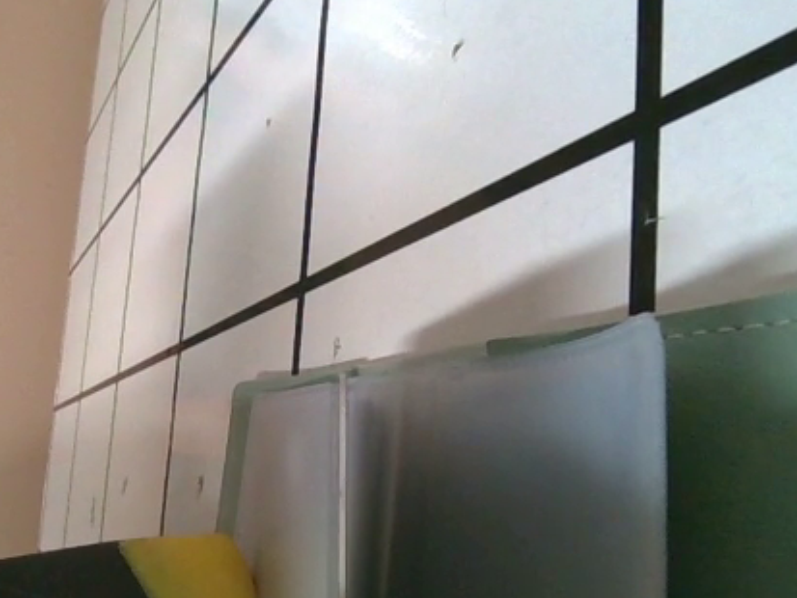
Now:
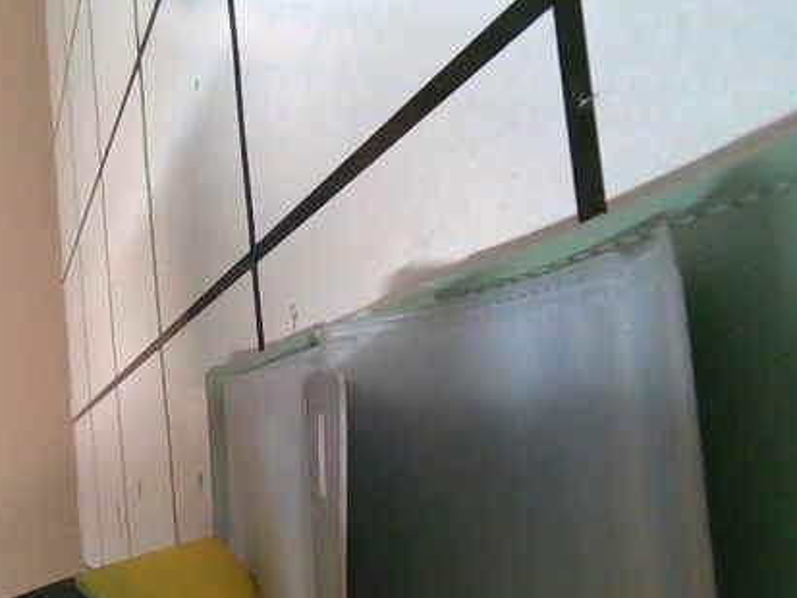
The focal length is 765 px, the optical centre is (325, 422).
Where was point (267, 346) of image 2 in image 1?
[302, 371]
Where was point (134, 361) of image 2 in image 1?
[142, 362]
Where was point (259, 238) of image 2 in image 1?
[311, 271]
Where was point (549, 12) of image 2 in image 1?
[629, 144]
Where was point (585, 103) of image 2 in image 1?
[650, 222]
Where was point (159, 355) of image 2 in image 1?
[174, 361]
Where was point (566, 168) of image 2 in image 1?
[625, 270]
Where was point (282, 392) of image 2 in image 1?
[317, 413]
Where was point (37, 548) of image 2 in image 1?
out of view
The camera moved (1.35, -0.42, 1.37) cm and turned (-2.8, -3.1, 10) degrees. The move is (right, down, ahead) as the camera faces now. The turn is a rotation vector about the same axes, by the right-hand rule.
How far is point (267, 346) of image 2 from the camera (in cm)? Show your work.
In image 1: (302, 371)
Lens distortion: small
With the camera's turn undone = (302, 371) rotated by (2.8, 3.1, -10) degrees = (331, 335)
Disparity in x = 331 − 267 = 64 px
Pixels from centre = 331 − 325 = 6 px
Depth = (focal length × move right − pixels from centre × move ahead) ÷ disparity = (765 × 1.35 − 6 × 1.37) ÷ 64 = (1032.75 − 8.22) ÷ 64 = 1024.53 ÷ 64 = 16.0 cm
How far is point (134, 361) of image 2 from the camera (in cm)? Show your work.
In image 1: (142, 362)
Lens distortion: small
With the camera's turn undone = (142, 362) rotated by (2.8, 3.1, -10) degrees = (174, 354)
Disparity in x = 174 − 134 = 40 px
Pixels from centre = 174 − 325 = -151 px
Depth = (focal length × move right − pixels from centre × move ahead) ÷ disparity = (765 × 1.35 − (-151) × 1.37) ÷ 40 = (1032.75 − (-206.87)) ÷ 40 = 1239.62 ÷ 40 = 31.0 cm
